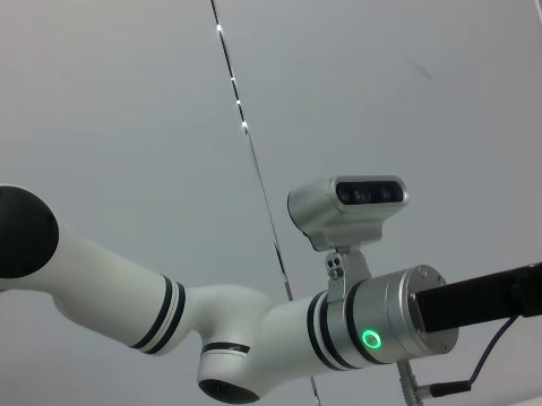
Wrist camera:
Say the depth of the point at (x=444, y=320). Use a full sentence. Seen from the camera, the point at (x=444, y=320) lies at a depth of 0.484m.
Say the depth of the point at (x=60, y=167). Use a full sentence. Seen from the camera, the point at (x=60, y=167) lies at a depth of 0.834m.
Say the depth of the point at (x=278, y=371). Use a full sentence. Seen from the camera, the point at (x=278, y=371) lies at a depth of 0.560m.
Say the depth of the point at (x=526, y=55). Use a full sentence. Seen from the camera, the point at (x=526, y=55) lies at a depth of 0.903m.
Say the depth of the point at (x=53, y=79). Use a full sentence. Seen from the camera, the point at (x=53, y=79) lies at a depth of 0.841m.
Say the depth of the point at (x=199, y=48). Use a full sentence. Seen from the camera, the point at (x=199, y=48) lies at a depth of 0.860m.
